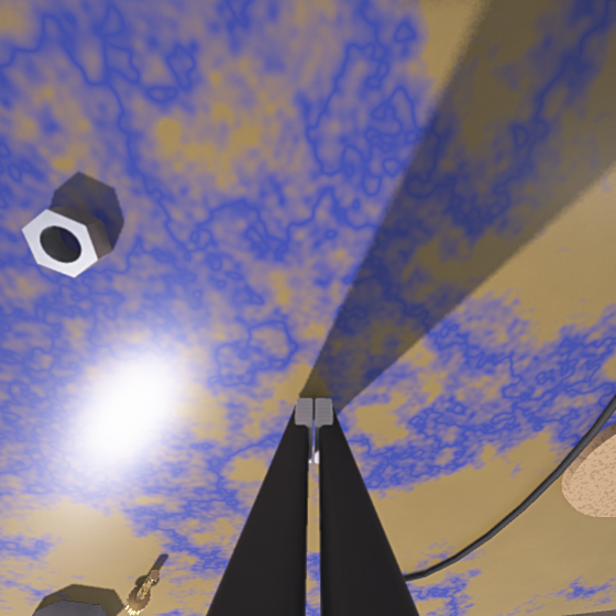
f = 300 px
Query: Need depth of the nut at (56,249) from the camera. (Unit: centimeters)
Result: I'd estimate 8.6 centimeters.
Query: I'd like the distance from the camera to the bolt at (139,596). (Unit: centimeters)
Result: It's about 16.8 centimeters away.
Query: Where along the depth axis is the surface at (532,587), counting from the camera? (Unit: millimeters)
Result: Around 221 millimeters.
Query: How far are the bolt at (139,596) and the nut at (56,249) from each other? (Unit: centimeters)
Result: It's about 19.6 centimeters.
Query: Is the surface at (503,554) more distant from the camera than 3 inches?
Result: yep
